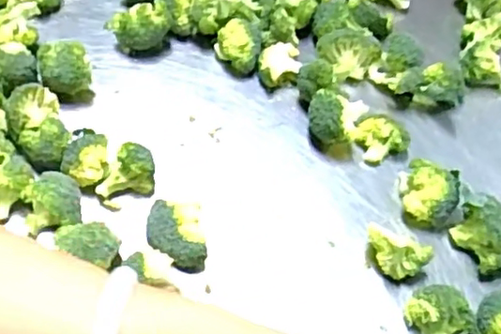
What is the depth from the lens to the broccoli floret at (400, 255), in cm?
58.6
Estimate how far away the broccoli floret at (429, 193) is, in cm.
61.8
